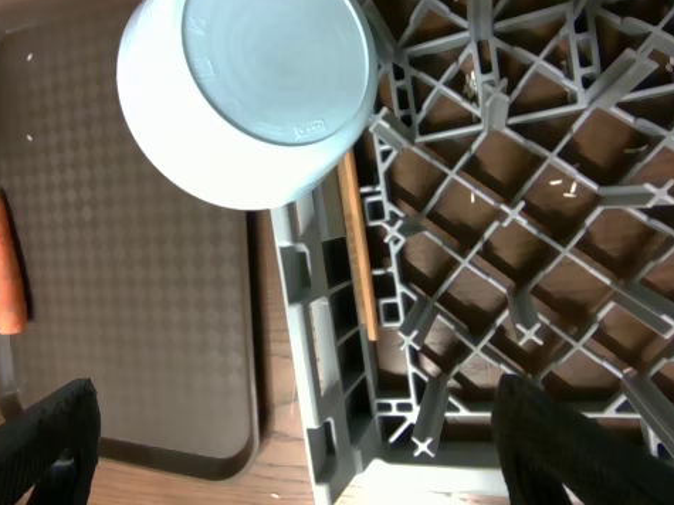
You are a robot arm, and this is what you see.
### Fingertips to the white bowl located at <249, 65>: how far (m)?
My estimate: 0.135 metres.

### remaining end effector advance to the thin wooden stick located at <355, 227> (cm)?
About 20.0 centimetres.

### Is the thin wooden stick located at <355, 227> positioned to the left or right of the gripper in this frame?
Right, judging by the image.

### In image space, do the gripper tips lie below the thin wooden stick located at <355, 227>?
Yes.

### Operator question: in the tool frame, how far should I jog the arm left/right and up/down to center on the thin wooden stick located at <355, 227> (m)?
Shift 0.036 metres right and 0.039 metres down.

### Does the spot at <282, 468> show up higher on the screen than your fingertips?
No.

